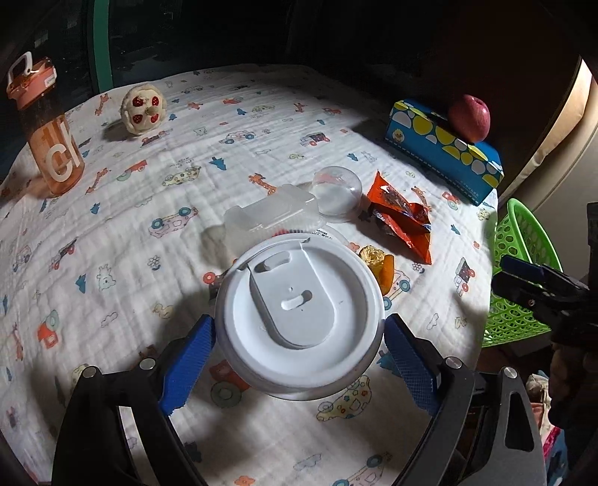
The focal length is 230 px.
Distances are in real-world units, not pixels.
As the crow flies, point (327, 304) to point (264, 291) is 3.1 centimeters.
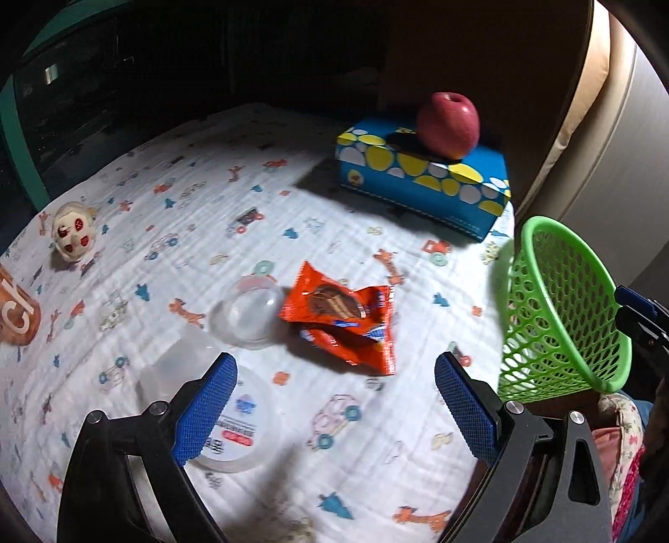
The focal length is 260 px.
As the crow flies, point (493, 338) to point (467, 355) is 3.9 centimeters.
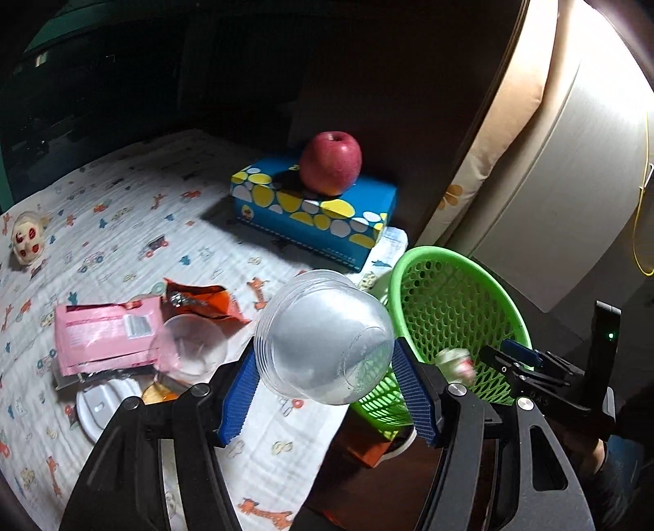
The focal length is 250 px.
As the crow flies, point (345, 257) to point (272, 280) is 10.6 centimeters.
